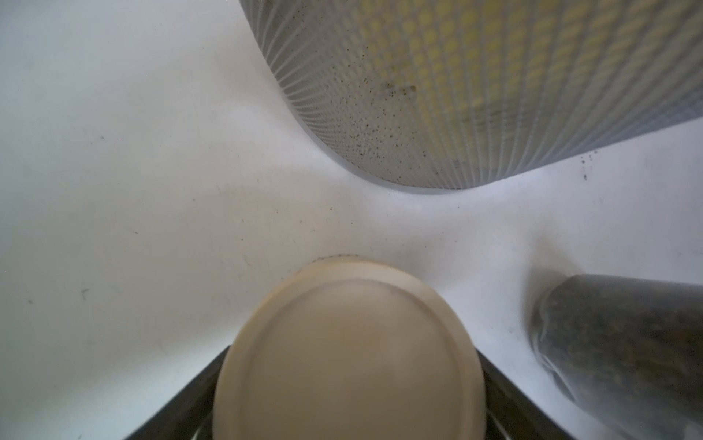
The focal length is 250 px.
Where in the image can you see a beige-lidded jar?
(348,385)

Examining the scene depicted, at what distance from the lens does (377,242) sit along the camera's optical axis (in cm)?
15.4

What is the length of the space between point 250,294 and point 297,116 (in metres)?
0.107

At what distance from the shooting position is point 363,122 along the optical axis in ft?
0.312

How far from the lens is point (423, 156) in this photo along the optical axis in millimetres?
98

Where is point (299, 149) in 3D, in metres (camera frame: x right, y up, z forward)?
(-0.033, 0.042, 0.157)

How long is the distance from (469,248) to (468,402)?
10.1cm

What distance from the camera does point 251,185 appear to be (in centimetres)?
15.2

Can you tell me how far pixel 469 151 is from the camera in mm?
88

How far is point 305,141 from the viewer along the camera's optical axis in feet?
0.516

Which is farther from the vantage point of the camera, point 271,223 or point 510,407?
point 271,223

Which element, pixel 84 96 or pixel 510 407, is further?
pixel 84 96

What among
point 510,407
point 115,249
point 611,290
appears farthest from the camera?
point 115,249

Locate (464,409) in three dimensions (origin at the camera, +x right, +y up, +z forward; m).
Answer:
(0.033, -0.052, 0.072)

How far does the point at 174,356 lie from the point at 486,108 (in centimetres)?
18.7

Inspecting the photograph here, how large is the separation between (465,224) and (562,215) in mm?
68

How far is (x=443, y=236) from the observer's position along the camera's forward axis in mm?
157

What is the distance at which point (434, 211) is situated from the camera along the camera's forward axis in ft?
0.519
